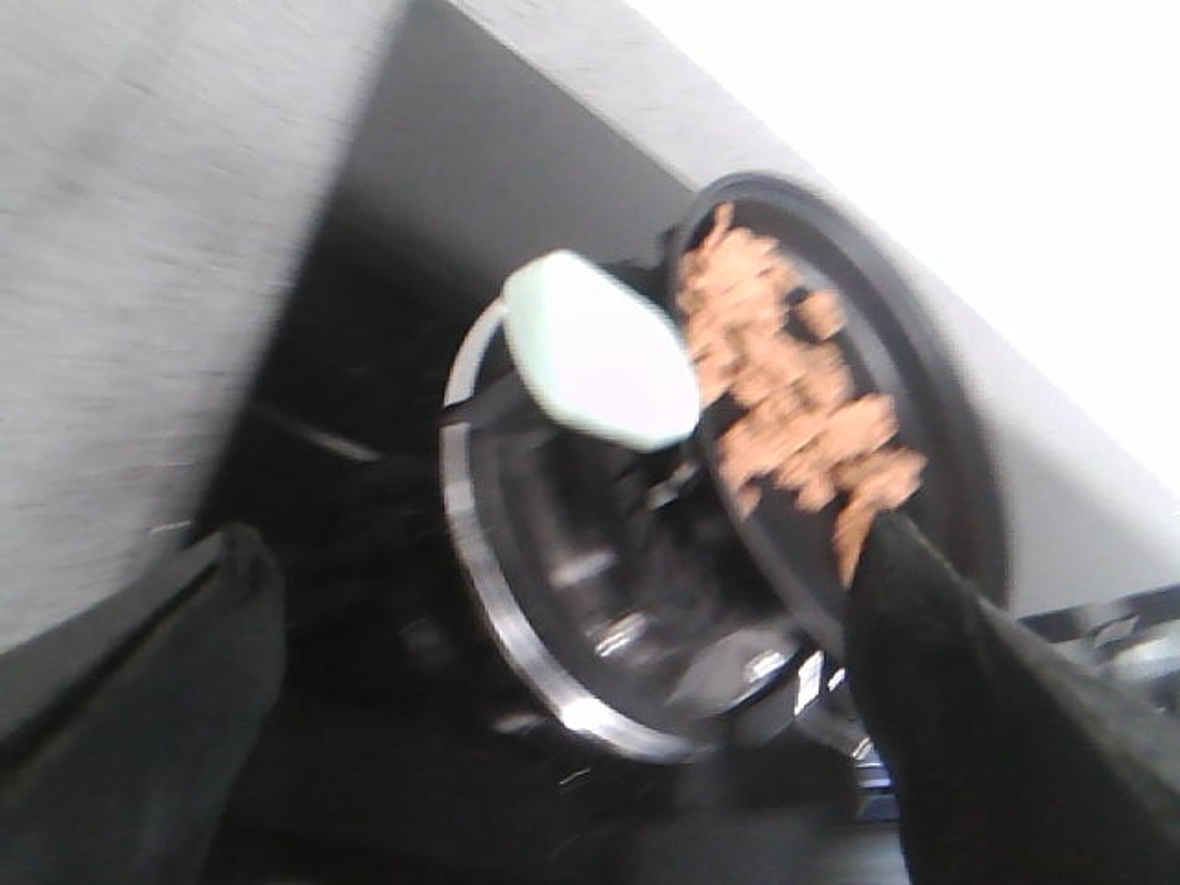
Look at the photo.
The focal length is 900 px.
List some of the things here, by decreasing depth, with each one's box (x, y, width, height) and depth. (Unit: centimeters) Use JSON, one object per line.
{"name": "black frying pan", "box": [664, 173, 345, 483], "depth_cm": 34.1}
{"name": "brown food piece", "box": [793, 289, 53, 52], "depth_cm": 33.1}
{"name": "brown food piece", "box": [833, 448, 94, 61], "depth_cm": 32.4}
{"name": "brown food piece", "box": [763, 256, 39, 39], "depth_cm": 32.0}
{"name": "brown food piece", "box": [819, 395, 79, 70], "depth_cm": 32.0}
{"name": "brown food piece", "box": [800, 343, 54, 68], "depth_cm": 31.2}
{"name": "brown food piece", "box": [728, 326, 83, 61], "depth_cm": 29.6}
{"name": "brown food piece", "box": [693, 229, 89, 64], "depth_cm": 29.3}
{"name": "brown food piece", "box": [833, 503, 45, 85], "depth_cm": 29.1}
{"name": "brown food piece", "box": [754, 411, 70, 57], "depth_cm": 29.1}
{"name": "brown food piece", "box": [773, 446, 57, 44], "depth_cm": 29.0}
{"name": "brown food piece", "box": [796, 474, 41, 39], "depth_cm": 29.0}
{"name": "brown food piece", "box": [750, 387, 54, 46], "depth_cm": 29.0}
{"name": "brown food piece", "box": [690, 203, 44, 53], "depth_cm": 28.4}
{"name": "brown food piece", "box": [730, 369, 52, 40], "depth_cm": 28.0}
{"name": "brown food piece", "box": [719, 419, 57, 68], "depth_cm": 27.1}
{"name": "brown food piece", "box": [697, 350, 37, 57], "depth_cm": 27.1}
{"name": "brown food piece", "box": [734, 485, 27, 35], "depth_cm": 26.8}
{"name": "pale green block", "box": [503, 251, 198, 201], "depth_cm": 16.1}

